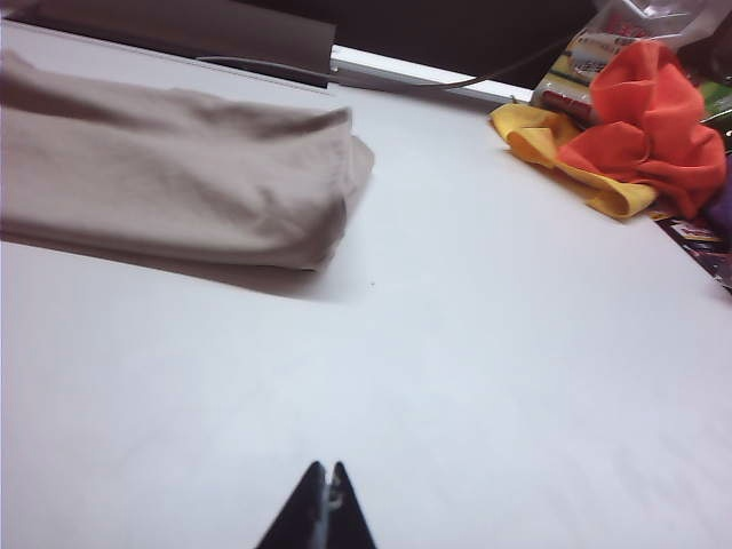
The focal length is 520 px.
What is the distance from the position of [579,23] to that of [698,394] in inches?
23.04

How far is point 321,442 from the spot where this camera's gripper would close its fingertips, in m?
0.155

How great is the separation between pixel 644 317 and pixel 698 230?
22.1 centimetres

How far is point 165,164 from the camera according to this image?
0.373 meters

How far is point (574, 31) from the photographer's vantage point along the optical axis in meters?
0.737

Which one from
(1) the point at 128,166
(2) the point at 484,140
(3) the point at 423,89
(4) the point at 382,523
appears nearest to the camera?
(4) the point at 382,523

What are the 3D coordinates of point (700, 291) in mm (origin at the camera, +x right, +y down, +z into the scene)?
(285, 16, 454)

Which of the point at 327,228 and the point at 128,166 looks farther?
the point at 128,166

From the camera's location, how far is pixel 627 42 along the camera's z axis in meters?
0.622

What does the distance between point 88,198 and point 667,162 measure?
57.1cm

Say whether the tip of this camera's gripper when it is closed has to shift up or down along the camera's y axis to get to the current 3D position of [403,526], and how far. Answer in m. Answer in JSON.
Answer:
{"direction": "down", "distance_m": 0.070}

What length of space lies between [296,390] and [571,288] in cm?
24.2

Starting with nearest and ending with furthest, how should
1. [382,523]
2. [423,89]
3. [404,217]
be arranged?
[382,523]
[404,217]
[423,89]

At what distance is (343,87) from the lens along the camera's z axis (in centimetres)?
67.1

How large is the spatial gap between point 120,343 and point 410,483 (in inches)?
6.22

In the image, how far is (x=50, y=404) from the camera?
0.749ft

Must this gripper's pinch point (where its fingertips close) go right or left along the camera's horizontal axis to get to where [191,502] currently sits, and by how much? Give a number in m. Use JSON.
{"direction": "left", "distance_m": 0.063}

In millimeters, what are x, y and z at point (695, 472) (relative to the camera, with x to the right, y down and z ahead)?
(176, 109, 284)

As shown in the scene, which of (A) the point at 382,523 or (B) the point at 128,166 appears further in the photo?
(B) the point at 128,166

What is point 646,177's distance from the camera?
22.94 inches

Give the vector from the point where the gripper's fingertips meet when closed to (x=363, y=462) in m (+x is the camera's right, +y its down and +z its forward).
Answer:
(0.005, 0.051, 0.145)

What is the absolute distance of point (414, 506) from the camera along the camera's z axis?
9.03 inches

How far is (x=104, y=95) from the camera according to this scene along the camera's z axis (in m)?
0.438

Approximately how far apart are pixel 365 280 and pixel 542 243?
0.188 meters

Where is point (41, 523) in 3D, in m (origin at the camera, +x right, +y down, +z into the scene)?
(-0.119, 0.090, 0.186)

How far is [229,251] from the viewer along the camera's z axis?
32.2cm
